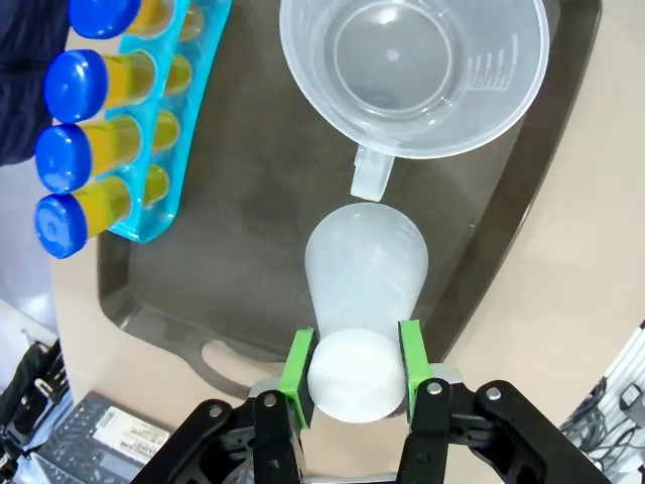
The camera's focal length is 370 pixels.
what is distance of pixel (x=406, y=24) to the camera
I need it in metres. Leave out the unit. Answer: 0.196
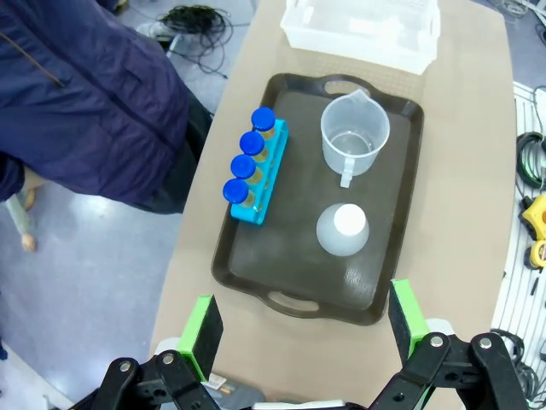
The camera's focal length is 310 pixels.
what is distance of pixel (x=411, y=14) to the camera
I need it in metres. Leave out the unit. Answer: 0.546
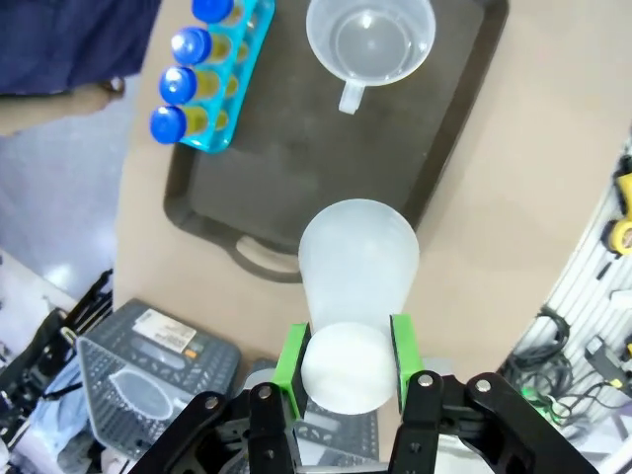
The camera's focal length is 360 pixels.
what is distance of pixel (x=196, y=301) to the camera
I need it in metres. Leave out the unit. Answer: 0.496
